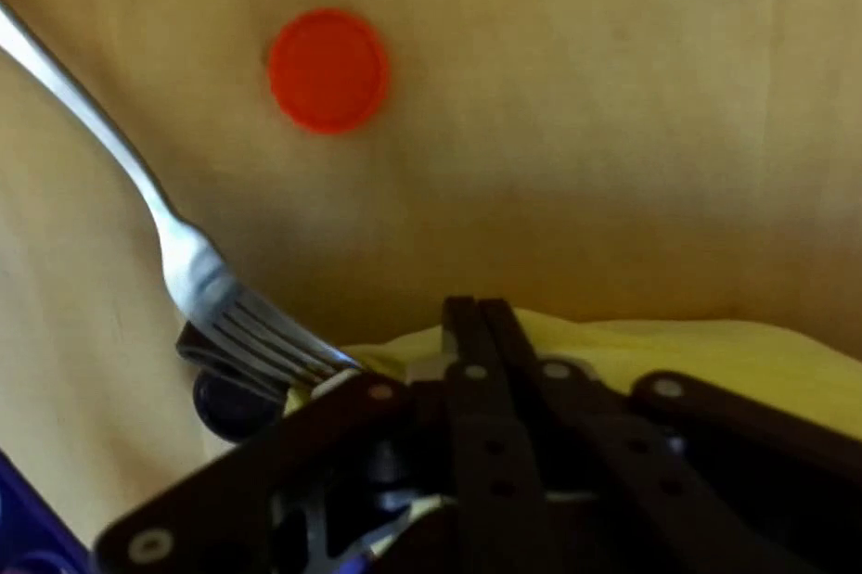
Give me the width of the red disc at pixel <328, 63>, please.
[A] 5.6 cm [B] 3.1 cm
B

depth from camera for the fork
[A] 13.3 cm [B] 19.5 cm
B

